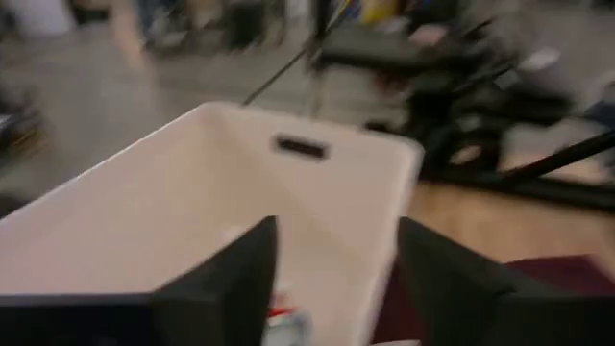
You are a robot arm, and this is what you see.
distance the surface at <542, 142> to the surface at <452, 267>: 89.1 cm
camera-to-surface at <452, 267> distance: 7.1 cm
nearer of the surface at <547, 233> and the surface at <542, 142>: the surface at <547, 233>
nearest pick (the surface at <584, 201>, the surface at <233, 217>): the surface at <233, 217>
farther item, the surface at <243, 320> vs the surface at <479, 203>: the surface at <479, 203>
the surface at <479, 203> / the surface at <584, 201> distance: 21.5 cm
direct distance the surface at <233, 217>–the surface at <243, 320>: 44.3 cm
